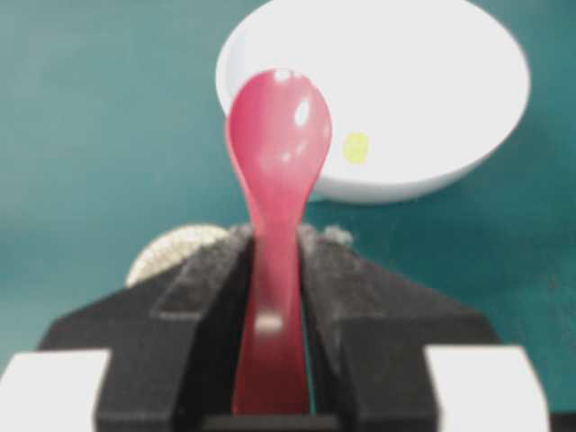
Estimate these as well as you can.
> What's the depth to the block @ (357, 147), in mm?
313 mm
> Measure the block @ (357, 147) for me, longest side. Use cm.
1.8 cm
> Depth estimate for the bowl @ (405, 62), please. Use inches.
13.9 in
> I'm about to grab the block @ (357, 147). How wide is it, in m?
0.012 m
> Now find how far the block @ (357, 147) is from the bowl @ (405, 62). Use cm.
7.7 cm
